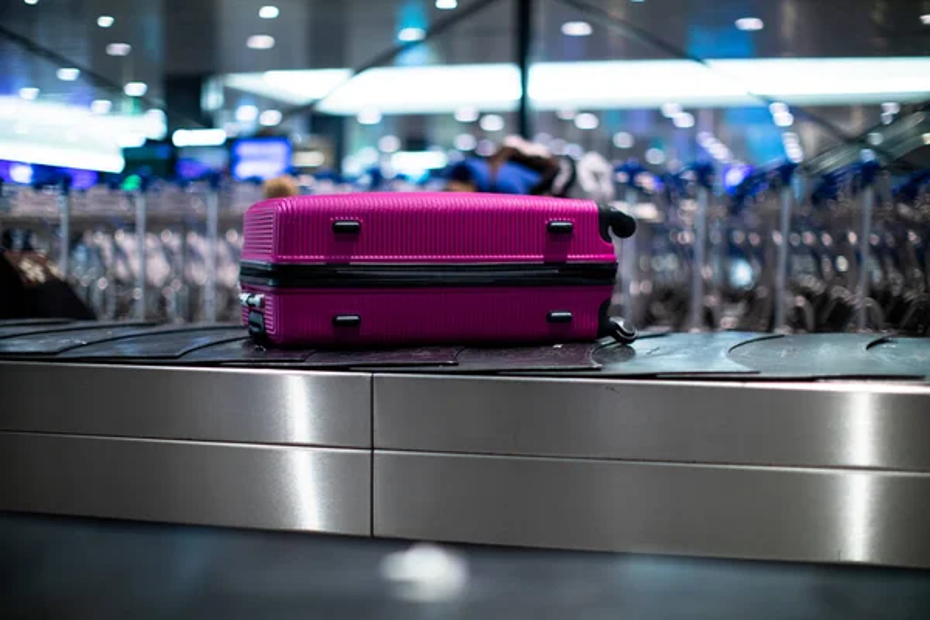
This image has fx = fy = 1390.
The pink suitcase lies at roughly 2.4 m from the camera.
Seen from the camera, the surface at (346,523) lies at a depth of 2.2 m.
The camera is separated from the surface at (555,445) by 2.2 m.
